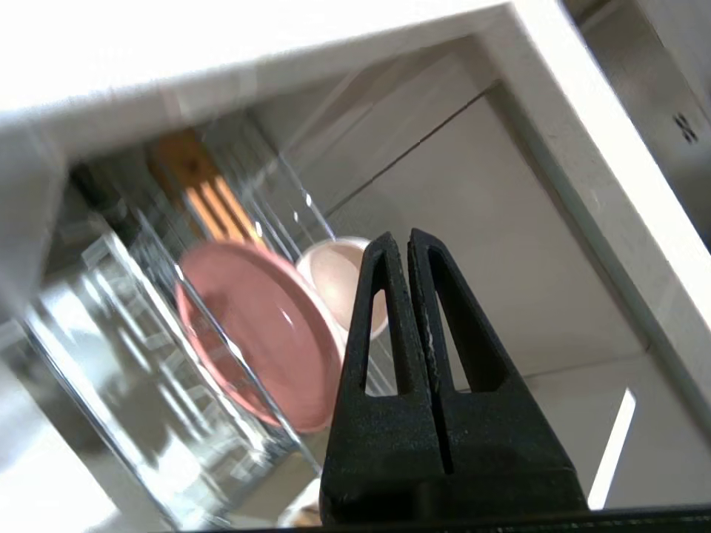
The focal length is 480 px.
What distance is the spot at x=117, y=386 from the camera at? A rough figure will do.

76 cm.

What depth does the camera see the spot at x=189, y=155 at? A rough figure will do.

51 cm.

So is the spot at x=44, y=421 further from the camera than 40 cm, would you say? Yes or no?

Yes.

